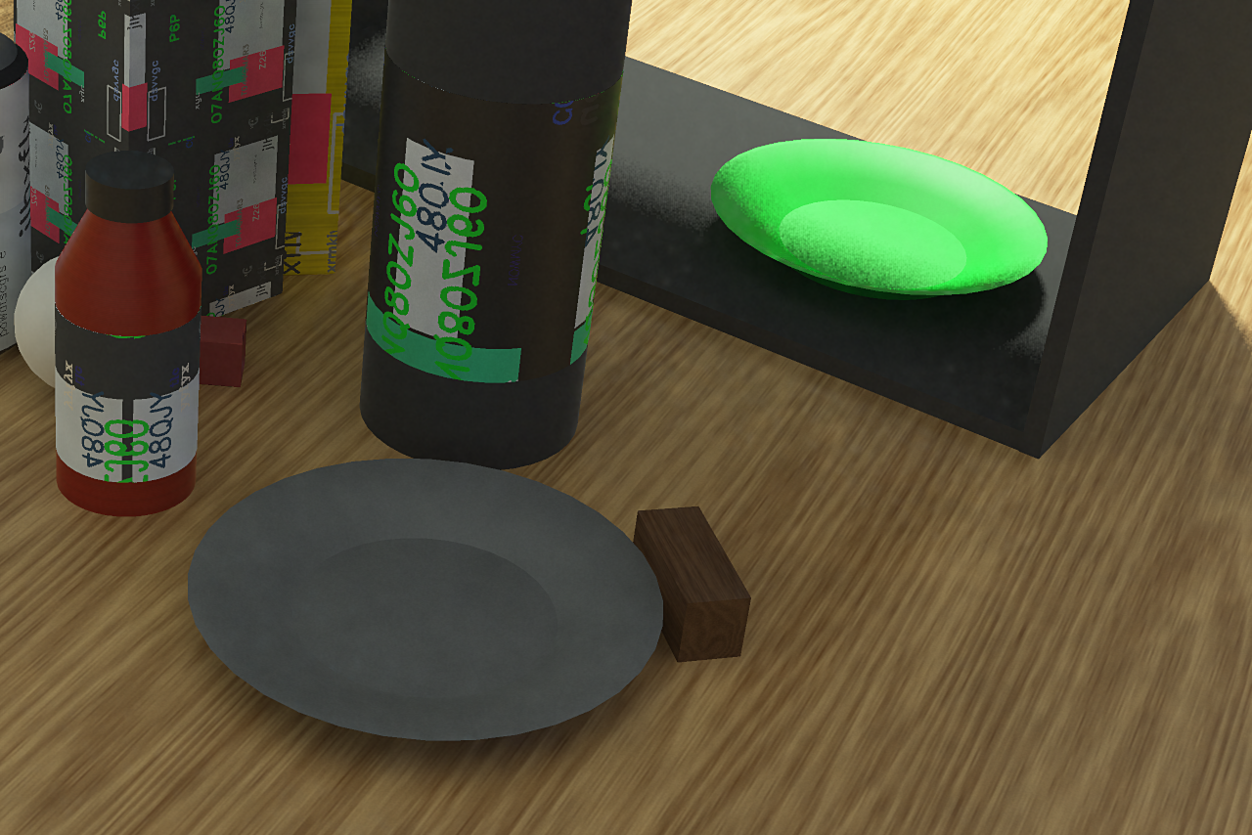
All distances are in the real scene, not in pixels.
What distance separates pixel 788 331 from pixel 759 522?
13.9 centimetres

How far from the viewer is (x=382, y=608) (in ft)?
2.67

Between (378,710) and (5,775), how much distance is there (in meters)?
0.12

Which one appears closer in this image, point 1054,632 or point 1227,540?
point 1054,632

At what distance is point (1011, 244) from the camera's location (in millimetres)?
1079

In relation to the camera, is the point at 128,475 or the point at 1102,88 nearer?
the point at 128,475

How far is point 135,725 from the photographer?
2.468 ft

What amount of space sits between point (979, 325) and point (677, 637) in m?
0.29

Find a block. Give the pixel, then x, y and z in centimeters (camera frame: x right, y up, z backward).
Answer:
(222,351), at (-16.0, 2.6, -92.5)

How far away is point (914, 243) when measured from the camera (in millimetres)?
1089

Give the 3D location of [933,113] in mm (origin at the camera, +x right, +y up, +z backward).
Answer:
(165, 163, -1256)

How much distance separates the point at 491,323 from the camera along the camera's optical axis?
87.0 cm

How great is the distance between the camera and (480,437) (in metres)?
0.90

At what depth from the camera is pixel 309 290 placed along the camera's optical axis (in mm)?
1009

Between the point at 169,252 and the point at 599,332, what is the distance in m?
0.25

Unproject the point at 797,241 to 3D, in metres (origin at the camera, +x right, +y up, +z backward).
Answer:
(0.079, 0.081, -1.076)

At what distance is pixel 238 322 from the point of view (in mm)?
938
